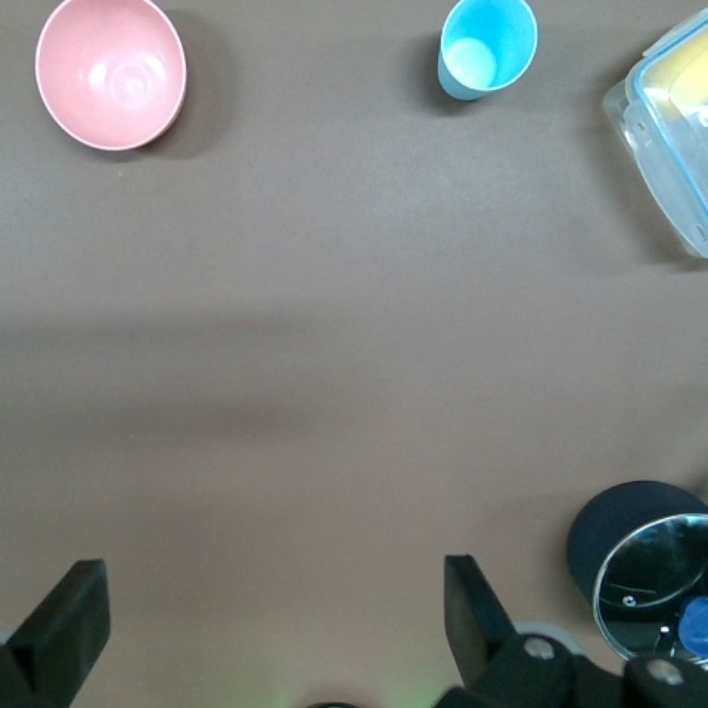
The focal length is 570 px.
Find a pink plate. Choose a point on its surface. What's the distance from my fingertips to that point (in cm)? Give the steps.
Where the fingertips would meet: at (278, 564), depth ≈ 16.4 cm
Pink plate: at (111, 73), depth ≈ 53.9 cm
Forward = object depth - fingertip depth = 53.9 - 16.4 = 37.5 cm
Right of the fingertips ≈ -18.4 cm
Down from the fingertips ≈ -32.9 cm
Distance = √(forward² + right² + down²) = √(37.5² + (-18.4)² + (-32.9)²) = 53.2 cm
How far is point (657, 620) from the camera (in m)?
0.582
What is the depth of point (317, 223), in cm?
56.7
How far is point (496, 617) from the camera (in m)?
0.116
